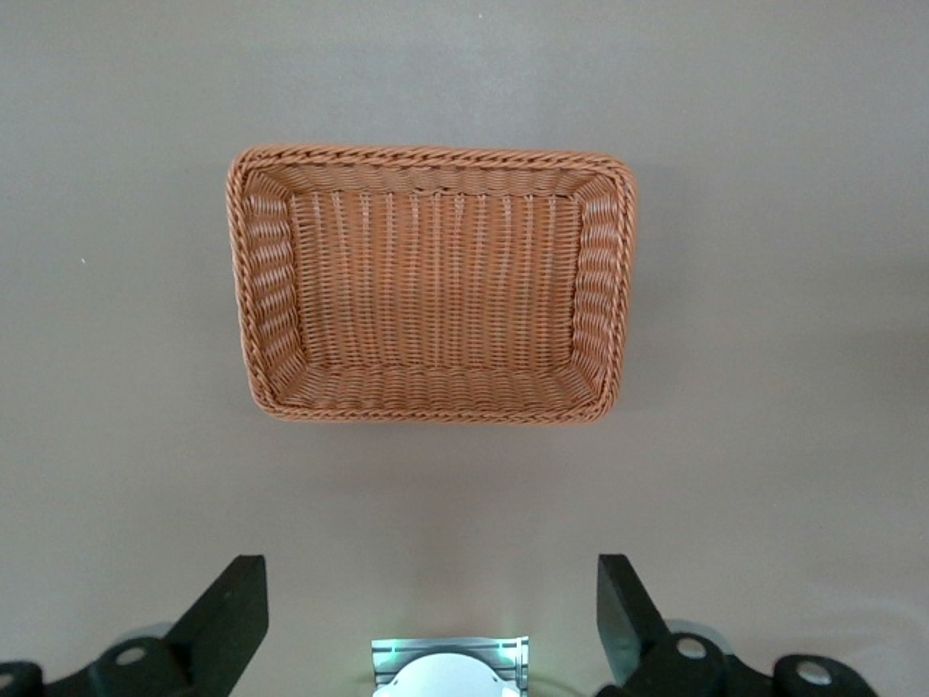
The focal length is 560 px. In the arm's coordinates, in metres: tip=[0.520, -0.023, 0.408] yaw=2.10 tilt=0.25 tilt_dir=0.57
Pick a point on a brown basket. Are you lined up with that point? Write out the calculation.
Brown basket: pixel (424, 283)
Going straight down, the gripper lands at: (452, 279)
Offset right in the picture ≈ -0.028 m
Offset up in the picture ≈ -0.004 m
Picture right, in the arm's axes = (cos(yaw), sin(yaw)) = (cos(2.10), sin(2.10)) = (-0.505, 0.863)
Picture up, in the arm's axes = (-sin(yaw), cos(yaw)) = (-0.863, -0.505)
Move = offset right × picture right + offset up × picture up = -0.028 × (-0.505, 0.863) + (-0.004) × (-0.863, -0.505) = (0.018, -0.022) m
New position = tip + move = (0.520, -0.023) + (0.018, -0.022) = (0.538, -0.045) m
Length of the move = √(0.018² + (-0.022)²) = 0.028 m
Lined up (within 0.02 m)? 0.028 ≥ 0.02, so no
